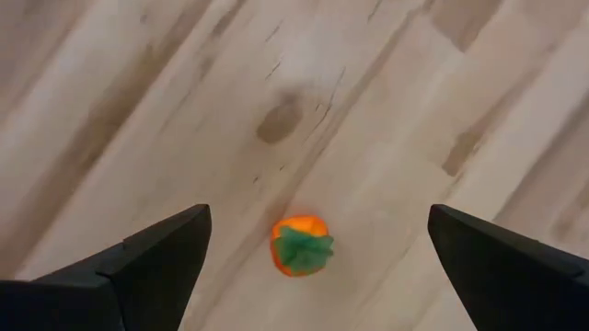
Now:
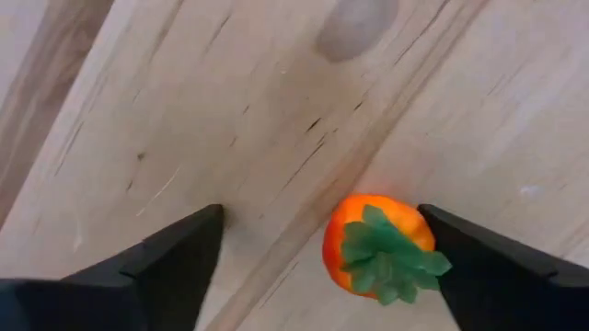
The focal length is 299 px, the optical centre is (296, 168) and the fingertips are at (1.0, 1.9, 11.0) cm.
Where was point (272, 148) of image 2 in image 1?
[233, 190]
